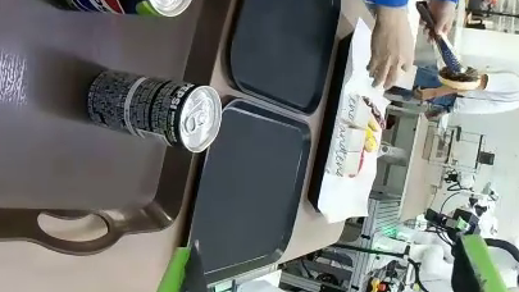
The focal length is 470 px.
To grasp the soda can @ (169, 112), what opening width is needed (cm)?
4.5 centimetres.
